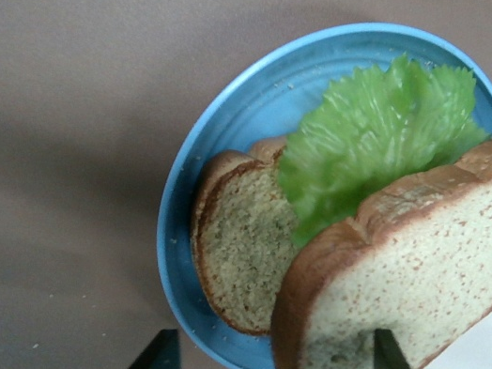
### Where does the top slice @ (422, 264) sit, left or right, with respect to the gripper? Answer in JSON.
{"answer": "right"}

